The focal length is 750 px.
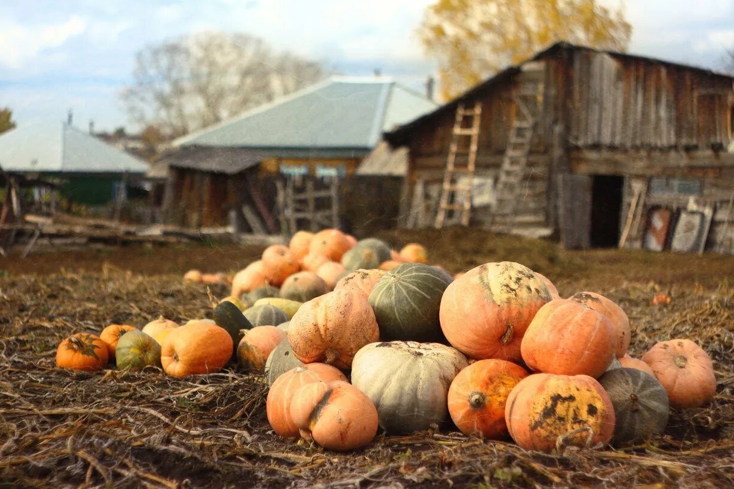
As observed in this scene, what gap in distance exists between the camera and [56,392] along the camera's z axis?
480 centimetres

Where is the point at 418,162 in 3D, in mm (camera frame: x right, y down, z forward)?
(1579, -2510, 22880)

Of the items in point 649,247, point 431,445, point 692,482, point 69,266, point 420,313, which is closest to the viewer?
point 692,482

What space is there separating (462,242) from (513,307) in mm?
13262

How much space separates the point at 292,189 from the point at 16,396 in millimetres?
21413

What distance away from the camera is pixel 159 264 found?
15.9 metres

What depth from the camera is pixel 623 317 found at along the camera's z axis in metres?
4.60

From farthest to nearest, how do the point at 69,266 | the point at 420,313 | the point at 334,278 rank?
the point at 69,266 → the point at 334,278 → the point at 420,313

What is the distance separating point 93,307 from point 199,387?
11.5 feet

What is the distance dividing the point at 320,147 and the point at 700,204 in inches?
850

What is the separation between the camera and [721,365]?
5.72 meters

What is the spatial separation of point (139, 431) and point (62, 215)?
17757mm

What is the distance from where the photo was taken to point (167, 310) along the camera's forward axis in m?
7.63

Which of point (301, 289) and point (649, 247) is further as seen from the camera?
point (649, 247)

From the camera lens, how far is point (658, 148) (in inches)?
768

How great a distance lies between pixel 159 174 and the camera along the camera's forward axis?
39.1 meters

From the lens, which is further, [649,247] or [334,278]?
[649,247]

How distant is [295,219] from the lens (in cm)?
2595

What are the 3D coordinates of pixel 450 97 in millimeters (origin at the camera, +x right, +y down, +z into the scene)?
(4293, -7561, 38405)

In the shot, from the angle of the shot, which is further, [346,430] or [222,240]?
[222,240]

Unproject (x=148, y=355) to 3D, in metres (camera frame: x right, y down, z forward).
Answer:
(-1.60, 0.81, 5.46)

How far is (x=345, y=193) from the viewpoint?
27567 millimetres

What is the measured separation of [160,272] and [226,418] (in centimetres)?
1054
